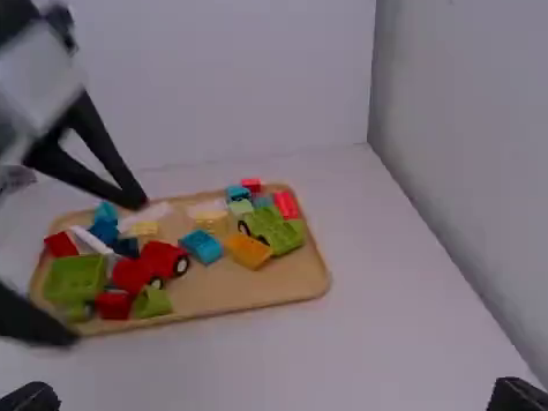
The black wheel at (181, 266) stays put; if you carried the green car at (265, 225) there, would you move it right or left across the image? Left.
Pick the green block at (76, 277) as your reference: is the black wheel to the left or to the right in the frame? Right.
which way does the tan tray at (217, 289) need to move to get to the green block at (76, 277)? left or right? Left.
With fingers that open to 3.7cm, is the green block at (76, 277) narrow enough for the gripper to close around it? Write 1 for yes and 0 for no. 0
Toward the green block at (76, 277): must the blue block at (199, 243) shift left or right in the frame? Left.
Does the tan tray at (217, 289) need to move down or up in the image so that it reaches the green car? Up.
